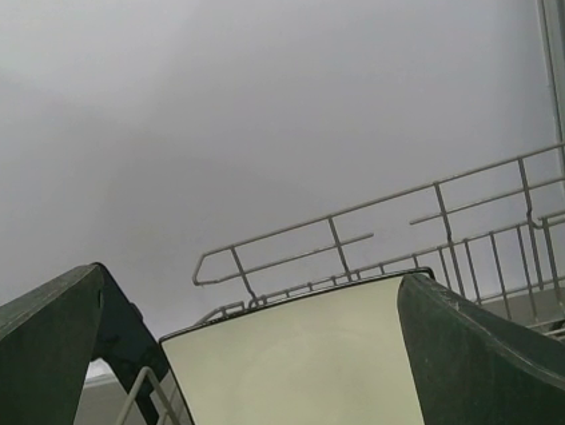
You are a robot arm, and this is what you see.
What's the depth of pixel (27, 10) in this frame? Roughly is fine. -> Close to 0.71 meters.
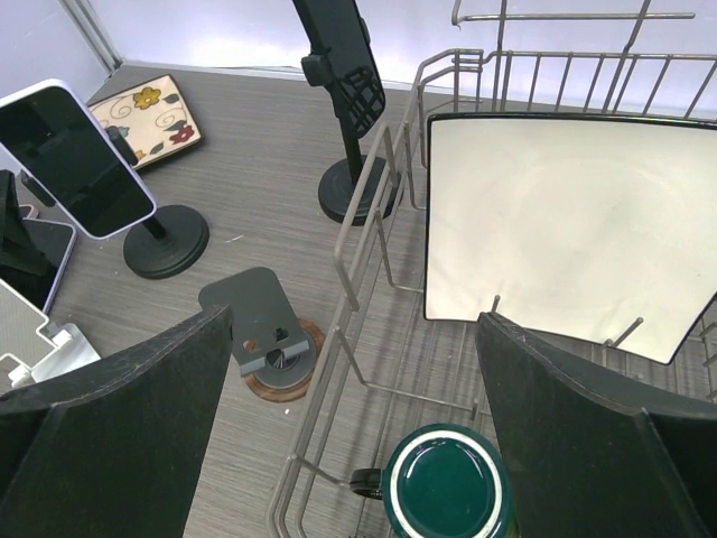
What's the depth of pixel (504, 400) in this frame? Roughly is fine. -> Close to 0.12 meters.
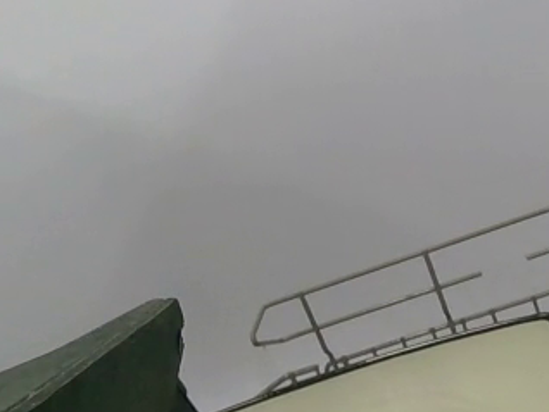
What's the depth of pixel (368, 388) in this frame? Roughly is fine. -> Close to 0.39 meters.
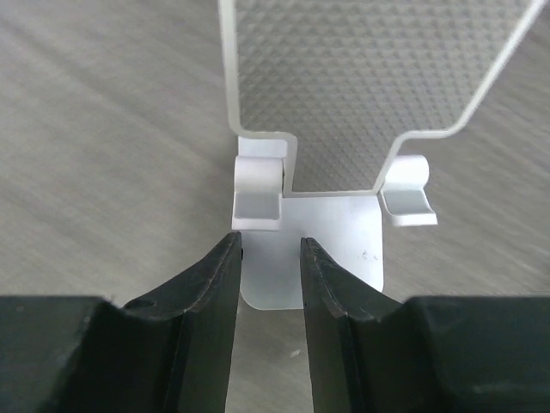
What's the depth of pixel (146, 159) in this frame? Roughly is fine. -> Close to 0.16 meters.
